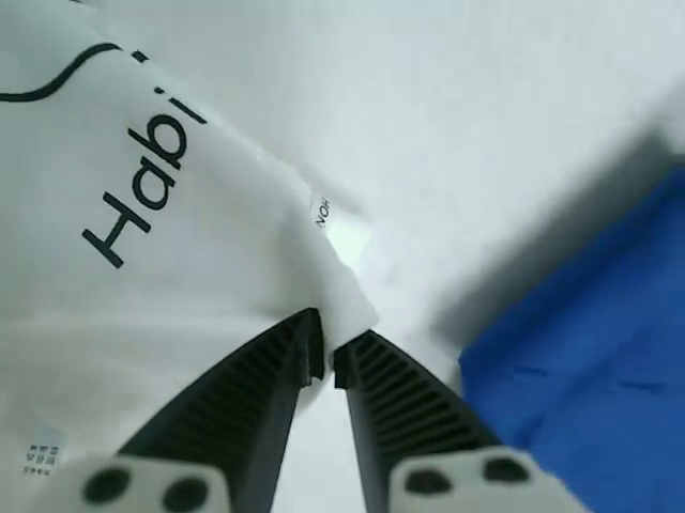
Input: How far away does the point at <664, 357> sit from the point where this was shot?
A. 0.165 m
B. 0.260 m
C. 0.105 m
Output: A
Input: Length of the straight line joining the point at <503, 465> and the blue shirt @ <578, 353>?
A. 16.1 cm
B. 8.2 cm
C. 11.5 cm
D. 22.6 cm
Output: C
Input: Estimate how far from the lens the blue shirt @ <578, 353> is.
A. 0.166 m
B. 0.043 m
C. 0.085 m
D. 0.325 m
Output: A
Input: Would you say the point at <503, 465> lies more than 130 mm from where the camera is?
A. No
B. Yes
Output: A
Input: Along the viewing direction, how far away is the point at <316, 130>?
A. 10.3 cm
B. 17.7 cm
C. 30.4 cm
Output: B
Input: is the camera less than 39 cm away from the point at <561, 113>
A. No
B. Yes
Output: B
